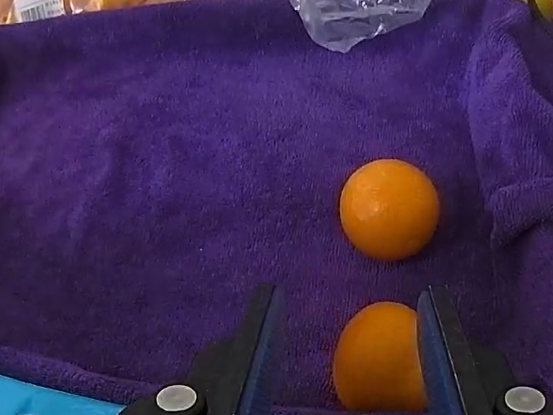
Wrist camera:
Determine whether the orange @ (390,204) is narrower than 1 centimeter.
No
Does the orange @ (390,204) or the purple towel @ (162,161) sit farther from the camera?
The purple towel
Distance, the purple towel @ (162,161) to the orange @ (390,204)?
11.5 centimeters
